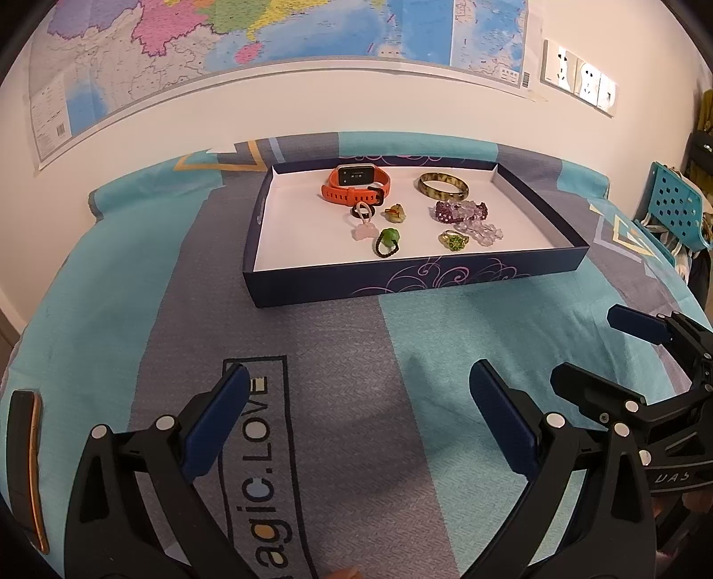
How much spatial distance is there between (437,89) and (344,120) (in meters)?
0.144

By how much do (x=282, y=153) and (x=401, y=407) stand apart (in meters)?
0.333

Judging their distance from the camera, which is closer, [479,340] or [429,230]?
[479,340]

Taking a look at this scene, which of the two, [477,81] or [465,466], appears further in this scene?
[477,81]

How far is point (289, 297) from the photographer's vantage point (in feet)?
0.564

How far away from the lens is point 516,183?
0.286 metres

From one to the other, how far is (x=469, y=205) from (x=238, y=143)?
1.000 ft

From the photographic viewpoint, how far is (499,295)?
188mm

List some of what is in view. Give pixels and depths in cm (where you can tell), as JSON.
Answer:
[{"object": "green bead ring", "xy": [387, 242]}, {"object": "shallow dark blue box", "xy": [445, 280], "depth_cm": 18.6}, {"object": "teal chair", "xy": [672, 205]}, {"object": "map", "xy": [222, 40]}, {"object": "mottled bangle", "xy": [443, 185]}, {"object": "orange watch", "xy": [356, 185]}]

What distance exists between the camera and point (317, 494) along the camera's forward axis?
3.86 inches

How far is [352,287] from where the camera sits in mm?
175

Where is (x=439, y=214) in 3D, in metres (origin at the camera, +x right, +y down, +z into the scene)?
(0.077, -0.069, 0.245)

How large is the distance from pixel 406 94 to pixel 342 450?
404 mm

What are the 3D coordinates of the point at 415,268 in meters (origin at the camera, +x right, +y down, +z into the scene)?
(0.036, -0.011, 0.171)

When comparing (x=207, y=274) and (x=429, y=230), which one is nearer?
(x=207, y=274)

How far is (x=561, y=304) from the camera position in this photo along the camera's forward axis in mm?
181

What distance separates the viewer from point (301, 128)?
32.5cm

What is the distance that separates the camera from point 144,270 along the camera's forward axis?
0.199 meters
